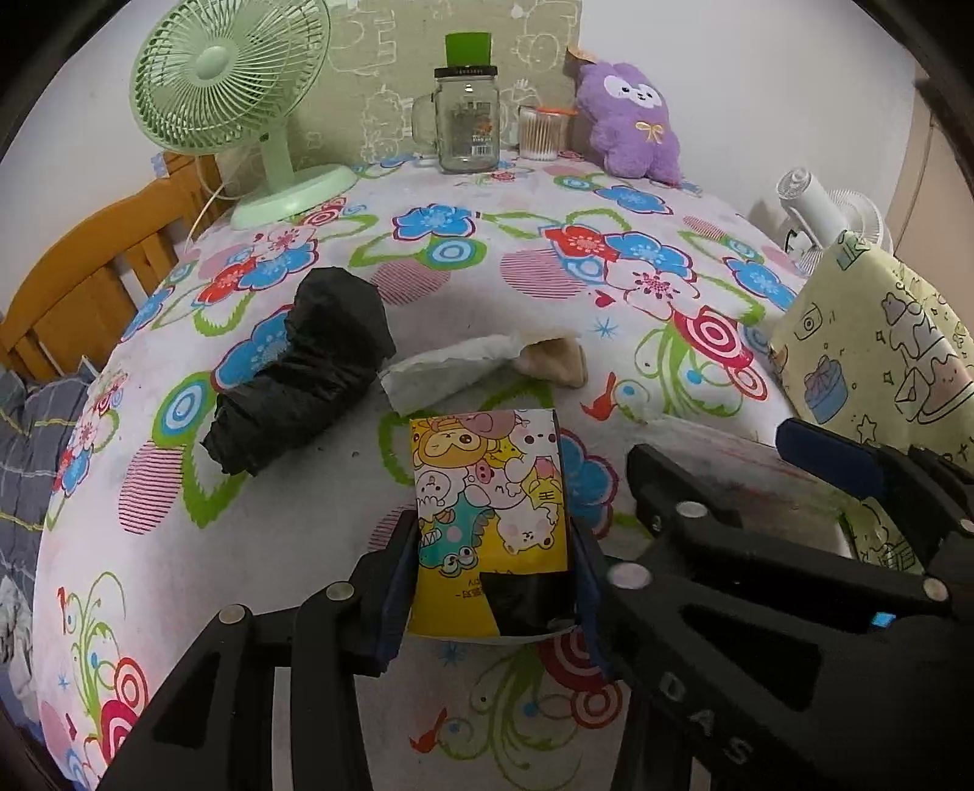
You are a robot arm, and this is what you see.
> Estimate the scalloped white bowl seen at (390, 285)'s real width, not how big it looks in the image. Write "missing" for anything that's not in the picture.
missing
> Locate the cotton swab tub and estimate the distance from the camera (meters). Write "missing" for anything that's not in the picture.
(539, 131), 0.379 m
